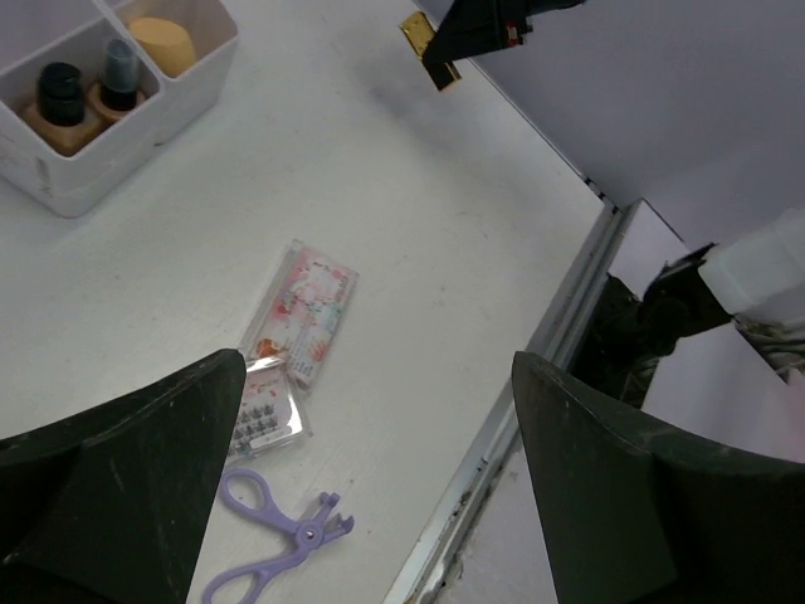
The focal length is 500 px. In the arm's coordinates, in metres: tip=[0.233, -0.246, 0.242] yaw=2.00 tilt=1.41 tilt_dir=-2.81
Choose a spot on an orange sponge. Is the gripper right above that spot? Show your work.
Orange sponge: at (164, 38)
Where the gripper would land: (215, 475)
Offset right in the picture ≈ -0.101 m
Offset up in the picture ≈ 0.267 m
Picture right, in the arm's axes = (cos(yaw), sin(yaw)) = (cos(2.00), sin(2.00)) = (-0.416, 0.909)
Picture up, in the arm's axes = (-sin(yaw), cos(yaw)) = (-0.909, -0.416)
Move = offset right * picture right + offset up * picture up = -0.101 * (-0.416, 0.909) + 0.267 * (-0.909, -0.416) = (-0.201, -0.203) m
Target = tip + move = (0.233, -0.246) + (-0.201, -0.203) = (0.032, -0.449) m
Length of the move = sqrt((-0.201)^2 + (-0.203)^2) = 0.286 m
Lined up (within 0.02 m)? 0.286 >= 0.02, so no
